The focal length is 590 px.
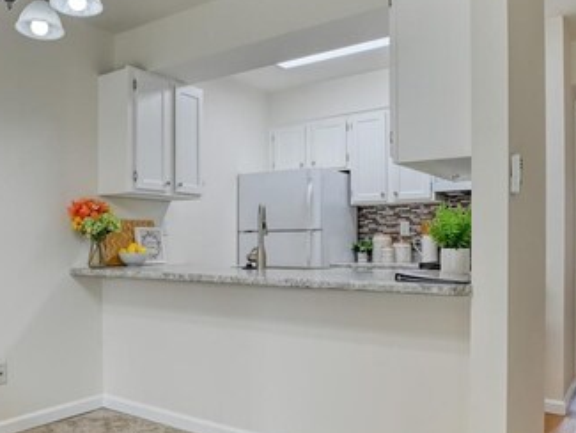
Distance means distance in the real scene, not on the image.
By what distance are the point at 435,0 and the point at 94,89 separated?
215cm

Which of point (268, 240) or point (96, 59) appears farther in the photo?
point (268, 240)

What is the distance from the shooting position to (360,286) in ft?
8.04

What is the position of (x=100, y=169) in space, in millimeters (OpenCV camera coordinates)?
(-1210, -303, 3674)

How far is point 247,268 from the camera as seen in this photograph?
359 centimetres

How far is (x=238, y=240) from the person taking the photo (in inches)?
223

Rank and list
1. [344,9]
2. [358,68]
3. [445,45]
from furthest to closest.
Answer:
[358,68]
[344,9]
[445,45]

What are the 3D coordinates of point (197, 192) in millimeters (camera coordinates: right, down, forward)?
(-640, -167, 4089)

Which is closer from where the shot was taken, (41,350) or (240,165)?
(41,350)

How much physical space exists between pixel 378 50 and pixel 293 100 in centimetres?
134

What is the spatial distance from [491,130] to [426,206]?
10.9 feet

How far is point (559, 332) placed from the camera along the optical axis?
153 inches

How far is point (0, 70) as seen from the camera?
309cm

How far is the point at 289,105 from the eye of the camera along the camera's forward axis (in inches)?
239

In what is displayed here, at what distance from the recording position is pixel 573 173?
4.35m

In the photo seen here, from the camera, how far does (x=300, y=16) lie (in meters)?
3.09

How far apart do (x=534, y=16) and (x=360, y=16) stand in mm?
740

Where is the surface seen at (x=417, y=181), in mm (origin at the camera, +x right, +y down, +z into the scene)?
(1079, -290, 5292)

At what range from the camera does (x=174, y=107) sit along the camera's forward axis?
3.91 metres

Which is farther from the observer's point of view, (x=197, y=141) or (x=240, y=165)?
(x=240, y=165)

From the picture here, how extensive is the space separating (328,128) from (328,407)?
11.3 feet

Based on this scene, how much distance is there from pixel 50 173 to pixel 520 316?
101 inches

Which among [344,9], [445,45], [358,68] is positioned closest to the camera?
[445,45]
